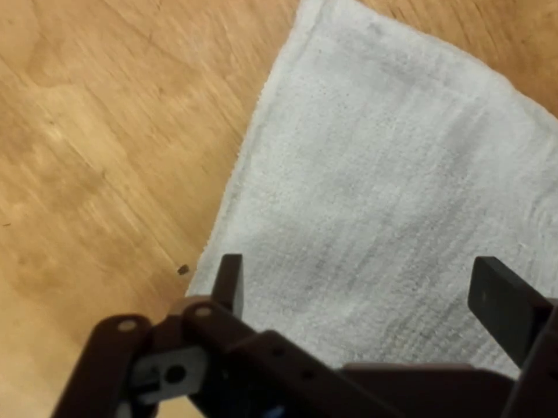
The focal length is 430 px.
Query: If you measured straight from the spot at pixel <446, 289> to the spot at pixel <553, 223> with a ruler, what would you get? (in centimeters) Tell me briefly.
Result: approx 5.7 centimeters
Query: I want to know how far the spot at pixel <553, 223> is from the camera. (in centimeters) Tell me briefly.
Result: 19.8 centimeters or so.
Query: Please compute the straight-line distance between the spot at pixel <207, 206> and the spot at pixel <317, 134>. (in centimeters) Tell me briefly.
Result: approx 6.4 centimeters
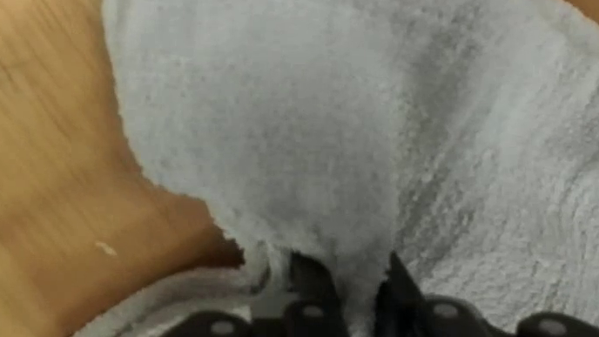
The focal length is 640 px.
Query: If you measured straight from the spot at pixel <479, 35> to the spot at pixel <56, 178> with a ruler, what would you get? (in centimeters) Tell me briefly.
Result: approx 11.1 centimeters
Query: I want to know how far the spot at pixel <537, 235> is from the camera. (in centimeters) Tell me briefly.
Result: 18.0 centimeters or so.
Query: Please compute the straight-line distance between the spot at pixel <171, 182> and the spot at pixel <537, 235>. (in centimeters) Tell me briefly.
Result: approx 9.9 centimeters
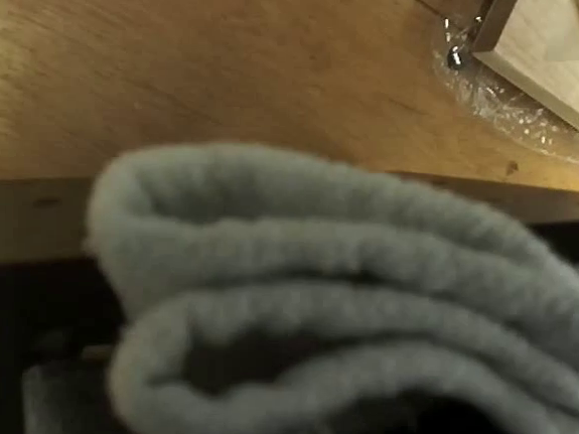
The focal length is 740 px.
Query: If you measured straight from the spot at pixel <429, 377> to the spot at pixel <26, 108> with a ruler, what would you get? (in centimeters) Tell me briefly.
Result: approx 16.8 centimeters
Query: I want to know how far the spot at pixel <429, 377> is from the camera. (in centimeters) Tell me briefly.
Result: 8.8 centimeters or so.
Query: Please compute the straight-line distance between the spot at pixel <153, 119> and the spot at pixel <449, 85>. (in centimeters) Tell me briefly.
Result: approx 11.1 centimeters
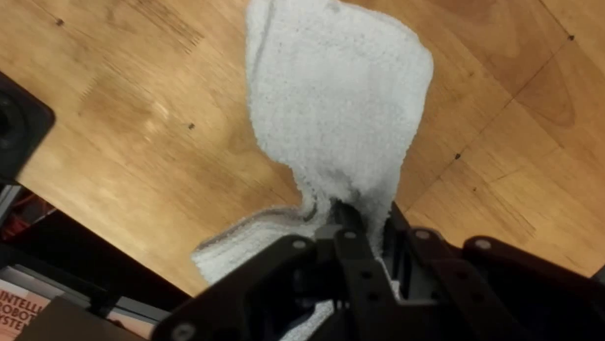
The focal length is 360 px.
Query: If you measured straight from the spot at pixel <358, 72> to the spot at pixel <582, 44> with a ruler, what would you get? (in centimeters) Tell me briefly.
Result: approx 33.6 centimeters
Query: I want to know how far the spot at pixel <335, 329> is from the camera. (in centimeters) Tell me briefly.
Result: 8.7 centimeters or so.
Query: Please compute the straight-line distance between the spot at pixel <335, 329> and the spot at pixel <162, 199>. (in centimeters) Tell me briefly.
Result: approx 31.3 centimeters
